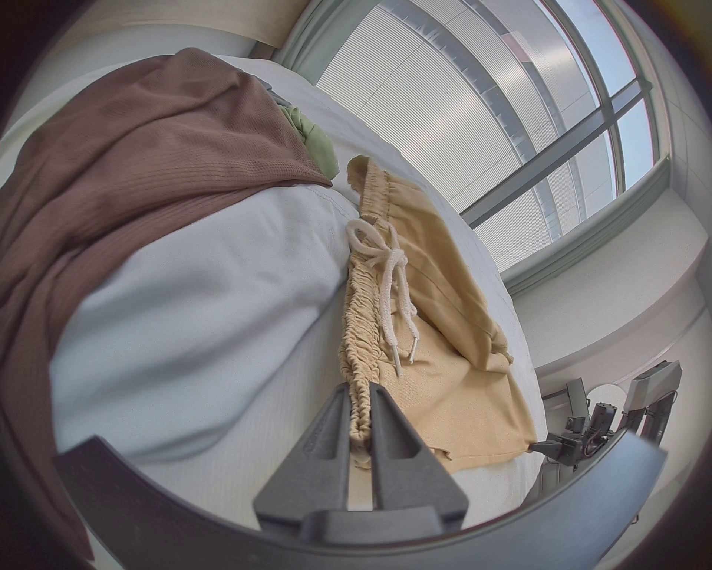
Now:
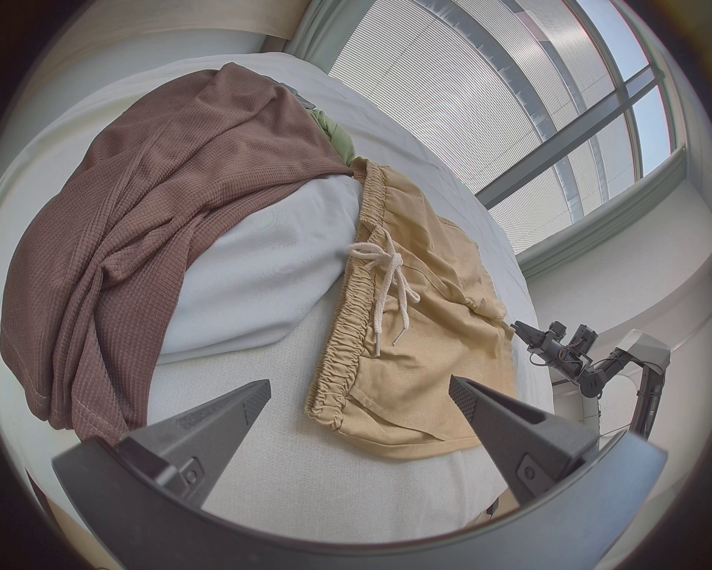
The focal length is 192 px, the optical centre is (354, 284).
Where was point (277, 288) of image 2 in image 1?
[191, 375]
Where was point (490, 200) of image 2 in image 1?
[470, 223]
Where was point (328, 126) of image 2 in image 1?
[303, 125]
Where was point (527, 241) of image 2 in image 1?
[506, 262]
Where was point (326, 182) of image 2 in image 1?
[289, 191]
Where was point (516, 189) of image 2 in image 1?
[499, 209]
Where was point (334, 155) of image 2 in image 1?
[307, 159]
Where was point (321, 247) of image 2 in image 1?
[271, 296]
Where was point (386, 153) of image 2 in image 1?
hidden
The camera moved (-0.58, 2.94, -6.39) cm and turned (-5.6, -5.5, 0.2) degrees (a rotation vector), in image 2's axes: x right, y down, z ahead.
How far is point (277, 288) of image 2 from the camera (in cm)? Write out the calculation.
Match in image 1: (191, 375)
Lens distortion: too large to triangulate
Depth ≈ 13.4 cm
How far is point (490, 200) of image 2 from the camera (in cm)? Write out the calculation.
Match in image 1: (470, 223)
Lens distortion: too large to triangulate
Depth ≈ 114.0 cm
